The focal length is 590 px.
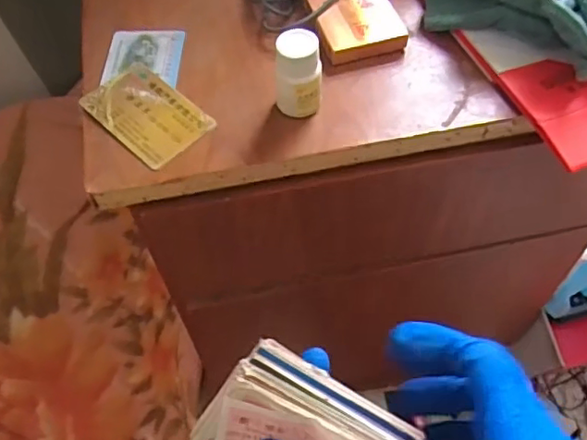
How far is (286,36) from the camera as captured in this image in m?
0.357

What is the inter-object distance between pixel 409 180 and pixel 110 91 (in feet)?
0.714

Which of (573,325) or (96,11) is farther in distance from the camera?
(573,325)

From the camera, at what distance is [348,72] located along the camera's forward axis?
1.372ft

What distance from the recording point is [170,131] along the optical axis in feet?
1.254

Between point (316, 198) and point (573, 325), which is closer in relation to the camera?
point (316, 198)

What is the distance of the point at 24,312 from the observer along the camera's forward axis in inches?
36.47

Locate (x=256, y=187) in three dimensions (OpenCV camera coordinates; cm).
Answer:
(-2.5, -2.2, 39.2)

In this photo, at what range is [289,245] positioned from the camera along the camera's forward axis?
0.455 meters

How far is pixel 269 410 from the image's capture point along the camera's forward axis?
25.0 cm

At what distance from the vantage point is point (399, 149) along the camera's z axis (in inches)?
15.35

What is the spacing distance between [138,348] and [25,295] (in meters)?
0.201

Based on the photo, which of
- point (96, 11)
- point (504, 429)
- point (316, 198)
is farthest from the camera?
point (96, 11)

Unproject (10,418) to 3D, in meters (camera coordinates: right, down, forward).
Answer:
(-0.453, 0.317, 0.932)

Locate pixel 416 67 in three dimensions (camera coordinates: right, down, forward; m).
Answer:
(0.086, -0.107, 0.416)

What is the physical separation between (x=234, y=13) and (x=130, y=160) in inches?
6.03

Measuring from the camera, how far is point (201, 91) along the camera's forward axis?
407 millimetres

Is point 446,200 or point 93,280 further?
point 93,280

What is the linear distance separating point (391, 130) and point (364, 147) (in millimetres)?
21

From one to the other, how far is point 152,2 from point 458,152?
0.263 metres

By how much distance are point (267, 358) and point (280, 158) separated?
15.4 centimetres

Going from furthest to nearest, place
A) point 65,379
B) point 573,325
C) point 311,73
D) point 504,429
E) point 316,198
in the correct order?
1. point 65,379
2. point 573,325
3. point 316,198
4. point 311,73
5. point 504,429

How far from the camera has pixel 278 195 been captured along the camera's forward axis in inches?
15.78
